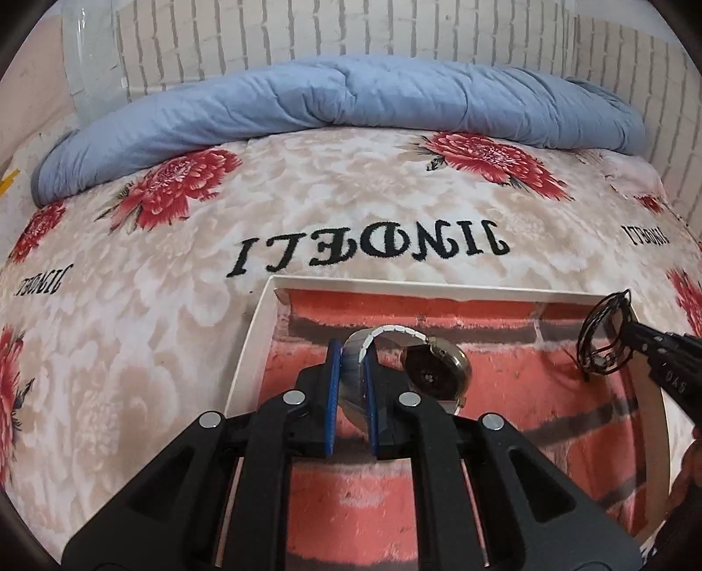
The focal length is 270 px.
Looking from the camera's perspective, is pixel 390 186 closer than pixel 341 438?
No

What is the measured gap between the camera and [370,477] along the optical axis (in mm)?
121

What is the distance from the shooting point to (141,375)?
0.507 feet

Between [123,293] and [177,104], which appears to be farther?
[177,104]

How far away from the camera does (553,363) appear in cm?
16.1

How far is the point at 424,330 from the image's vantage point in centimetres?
18.6

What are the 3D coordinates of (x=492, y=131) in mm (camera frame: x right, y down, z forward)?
(315, -329, 478)

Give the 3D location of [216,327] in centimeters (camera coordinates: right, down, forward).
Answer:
(-10.4, 3.7, 18.9)

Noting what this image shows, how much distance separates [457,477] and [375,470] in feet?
0.338

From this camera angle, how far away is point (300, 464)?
0.126 m

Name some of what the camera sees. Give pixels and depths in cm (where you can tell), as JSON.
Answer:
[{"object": "shallow white box", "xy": [259, 333], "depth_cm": 15.9}, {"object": "wristwatch", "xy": [436, 366], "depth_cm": 13.0}, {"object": "rolled blue quilt", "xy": [333, 96], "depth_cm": 43.2}, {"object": "cream blanket", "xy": [175, 281], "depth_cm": 22.1}, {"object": "white brick-pattern wall", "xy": [351, 31]}]

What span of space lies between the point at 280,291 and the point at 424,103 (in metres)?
0.485

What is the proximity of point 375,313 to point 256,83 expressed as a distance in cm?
51.7

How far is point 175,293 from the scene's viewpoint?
0.210 m

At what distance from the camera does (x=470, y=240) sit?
10.06 inches

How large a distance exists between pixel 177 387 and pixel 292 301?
0.109 metres

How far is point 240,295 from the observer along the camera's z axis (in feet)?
0.688

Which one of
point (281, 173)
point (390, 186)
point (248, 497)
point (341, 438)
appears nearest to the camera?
point (248, 497)
